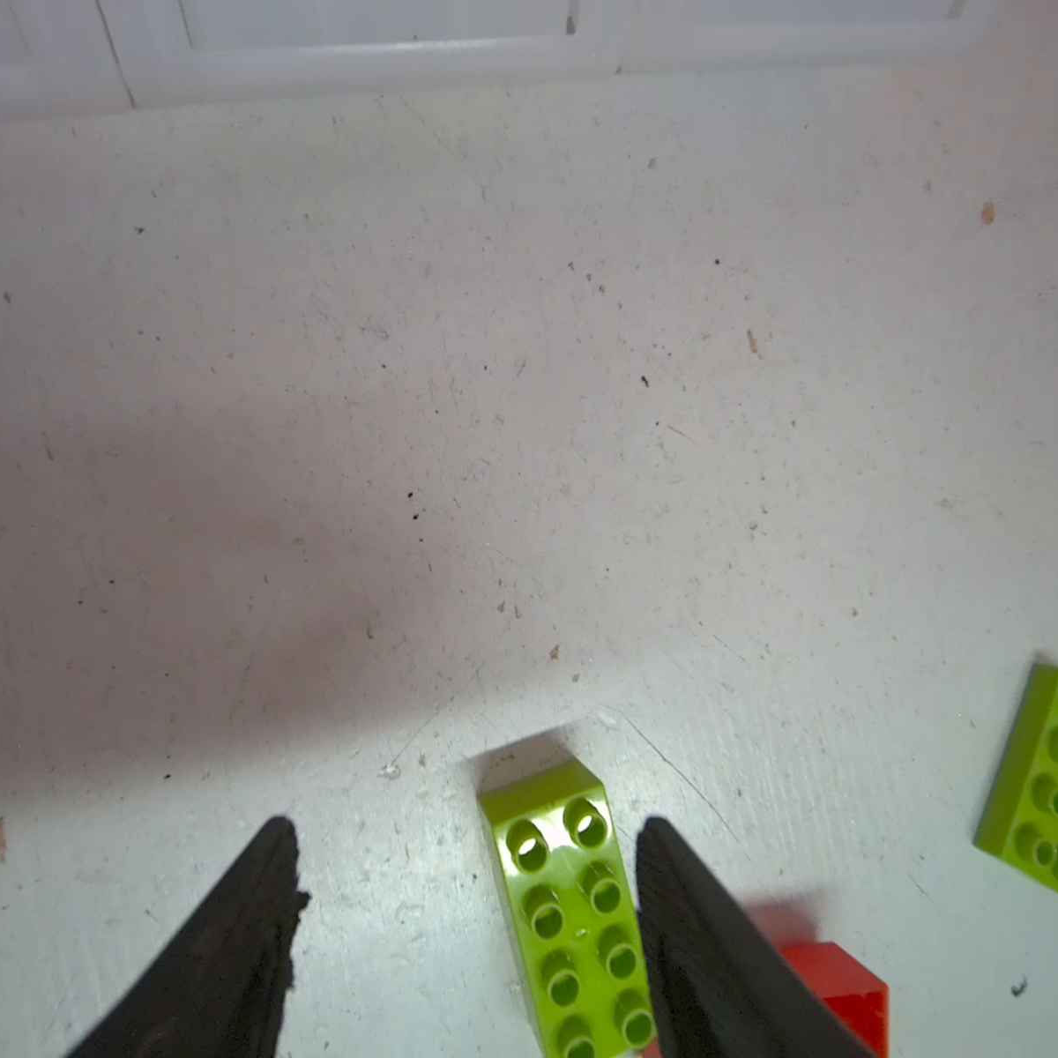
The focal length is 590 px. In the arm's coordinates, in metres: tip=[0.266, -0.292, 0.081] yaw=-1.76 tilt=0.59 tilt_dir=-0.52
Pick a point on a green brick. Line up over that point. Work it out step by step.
Green brick: pixel (1046, 817)
Where the gripper would land: (406, 742)
Error right in the picture ≈ 0.208 m
Error up in the picture ≈ -0.032 m
Picture right, in the arm's axes = (cos(yaw), sin(yaw)) = (cos(-1.76), sin(-1.76)) = (-0.188, -0.982)
Picture up, in the arm's axes = (-sin(yaw), cos(yaw)) = (0.982, -0.188)
Move = error right × picture right + error up × picture up = 0.208 × (-0.188, -0.982) + (-0.032) × (0.982, -0.188) = (-0.071, -0.198) m
Goal = tip + move = (0.266, -0.292) + (-0.071, -0.198) = (0.195, -0.490) m
Length of the move = √((-0.071)² + (-0.198)²) = 0.210 m
Already lined up (within 0.02 m)? 0.210 ≥ 0.02, so no
